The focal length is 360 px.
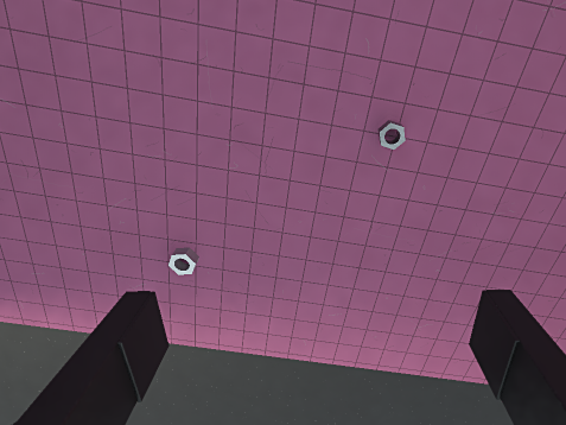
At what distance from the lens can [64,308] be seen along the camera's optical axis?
345 mm

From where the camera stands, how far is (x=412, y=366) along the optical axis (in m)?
0.34

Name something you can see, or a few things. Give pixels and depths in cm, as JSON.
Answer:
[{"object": "nut", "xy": [396, 139], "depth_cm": 23.5}]

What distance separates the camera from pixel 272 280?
307 mm

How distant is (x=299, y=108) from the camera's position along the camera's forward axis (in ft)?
0.78

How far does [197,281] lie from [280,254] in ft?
0.26

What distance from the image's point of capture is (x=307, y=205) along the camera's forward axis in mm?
270

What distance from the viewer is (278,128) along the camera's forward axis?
0.25m

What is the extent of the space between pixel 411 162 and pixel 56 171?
0.26 m

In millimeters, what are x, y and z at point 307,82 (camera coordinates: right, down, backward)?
(18, -83, -230)

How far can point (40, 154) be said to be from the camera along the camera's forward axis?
0.28 meters

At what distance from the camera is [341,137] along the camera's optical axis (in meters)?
0.24

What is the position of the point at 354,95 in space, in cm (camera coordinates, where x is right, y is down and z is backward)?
(4.8, -7.6, -23.0)
